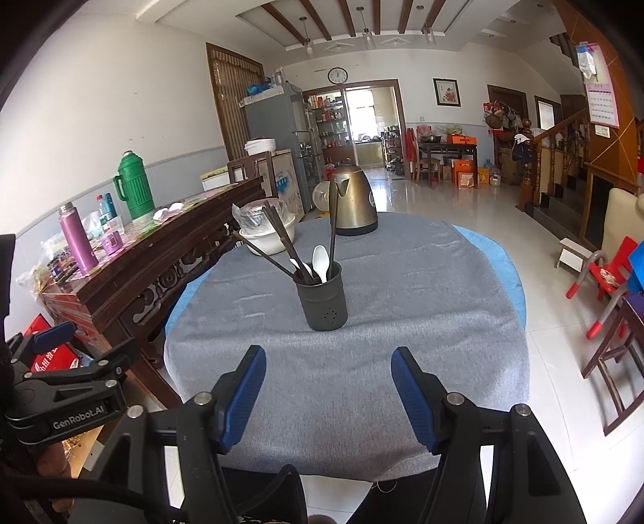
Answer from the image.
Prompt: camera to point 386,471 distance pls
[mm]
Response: 226 mm

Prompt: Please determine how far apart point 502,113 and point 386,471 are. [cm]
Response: 545.2 cm

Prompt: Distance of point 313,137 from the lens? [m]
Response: 3.456 m

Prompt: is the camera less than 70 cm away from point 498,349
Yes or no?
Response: Yes

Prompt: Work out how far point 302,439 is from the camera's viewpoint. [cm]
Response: 26.2 cm

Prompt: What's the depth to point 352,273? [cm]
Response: 57.9 cm

